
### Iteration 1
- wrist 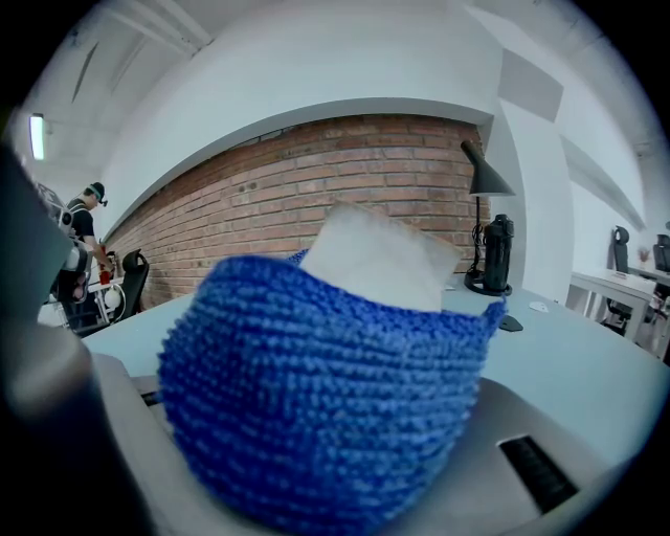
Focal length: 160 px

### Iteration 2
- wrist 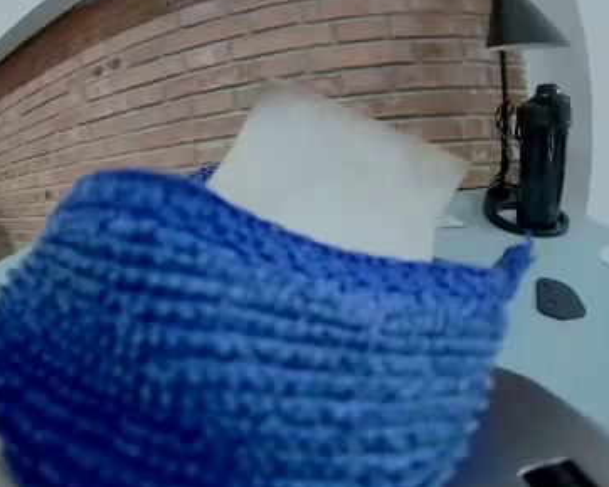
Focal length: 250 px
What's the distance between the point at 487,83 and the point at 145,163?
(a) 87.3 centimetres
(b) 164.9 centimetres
(a) 87.3 centimetres
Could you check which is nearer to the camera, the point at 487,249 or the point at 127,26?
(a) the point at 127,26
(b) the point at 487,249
(b) the point at 487,249
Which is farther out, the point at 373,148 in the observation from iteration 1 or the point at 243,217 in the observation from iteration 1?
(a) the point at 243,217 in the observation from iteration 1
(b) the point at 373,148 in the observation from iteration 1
(a) the point at 243,217 in the observation from iteration 1
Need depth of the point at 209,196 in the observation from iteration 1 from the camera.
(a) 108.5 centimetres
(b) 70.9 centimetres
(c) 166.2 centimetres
(b) 70.9 centimetres
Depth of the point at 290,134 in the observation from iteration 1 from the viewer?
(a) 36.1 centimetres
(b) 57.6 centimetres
(b) 57.6 centimetres
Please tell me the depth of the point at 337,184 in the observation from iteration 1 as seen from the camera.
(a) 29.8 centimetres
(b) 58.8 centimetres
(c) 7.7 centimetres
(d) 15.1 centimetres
(b) 58.8 centimetres
